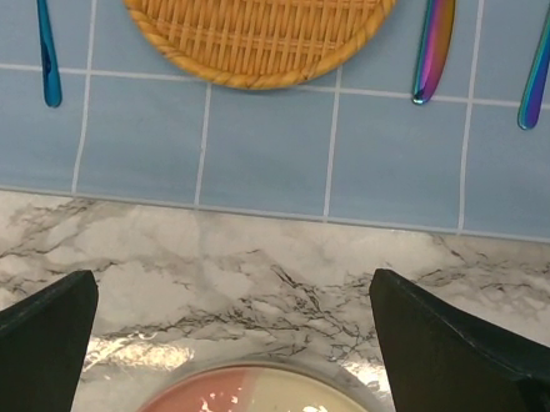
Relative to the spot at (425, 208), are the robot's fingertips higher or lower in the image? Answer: Lower.
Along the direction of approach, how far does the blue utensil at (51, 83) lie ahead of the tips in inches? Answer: 7.8 inches.
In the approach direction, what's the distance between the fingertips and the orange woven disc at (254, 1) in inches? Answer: 8.5 inches.
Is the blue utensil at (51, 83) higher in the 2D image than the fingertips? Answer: Yes.
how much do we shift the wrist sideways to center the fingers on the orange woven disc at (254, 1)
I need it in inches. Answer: 0.4 inches to the right.
